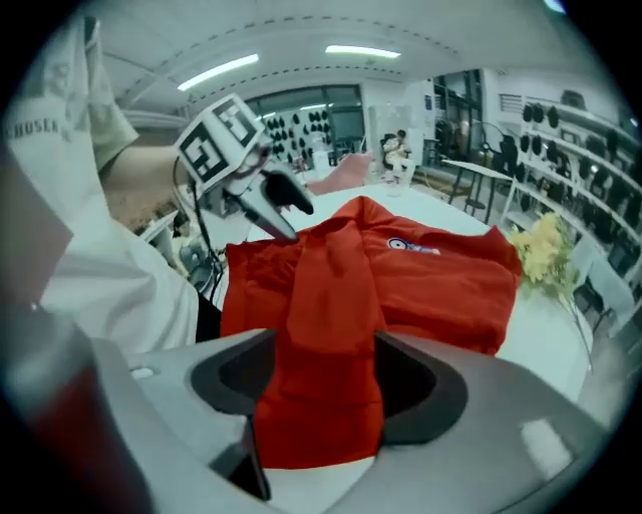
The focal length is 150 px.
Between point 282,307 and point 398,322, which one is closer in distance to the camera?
point 398,322

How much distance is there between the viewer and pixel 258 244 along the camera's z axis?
28.4 centimetres

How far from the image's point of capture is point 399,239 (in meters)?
0.27

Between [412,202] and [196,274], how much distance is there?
2.23 metres

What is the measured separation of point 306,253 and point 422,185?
378.6 cm

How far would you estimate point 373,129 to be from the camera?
117.63 inches

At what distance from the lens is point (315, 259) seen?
234 millimetres

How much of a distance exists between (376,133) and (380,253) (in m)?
4.29

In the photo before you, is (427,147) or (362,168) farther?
(427,147)

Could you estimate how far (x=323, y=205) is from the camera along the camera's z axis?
49.6cm

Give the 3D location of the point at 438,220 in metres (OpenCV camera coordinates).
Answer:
(0.302, -0.095, 0.324)

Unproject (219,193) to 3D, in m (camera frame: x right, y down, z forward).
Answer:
(-0.120, -0.077, 0.153)

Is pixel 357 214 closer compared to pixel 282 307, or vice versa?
pixel 282 307

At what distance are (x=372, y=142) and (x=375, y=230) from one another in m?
4.41

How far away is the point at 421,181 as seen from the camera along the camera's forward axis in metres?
2.92

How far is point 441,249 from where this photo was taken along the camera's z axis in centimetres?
22.8

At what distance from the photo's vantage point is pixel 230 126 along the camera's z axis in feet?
0.36
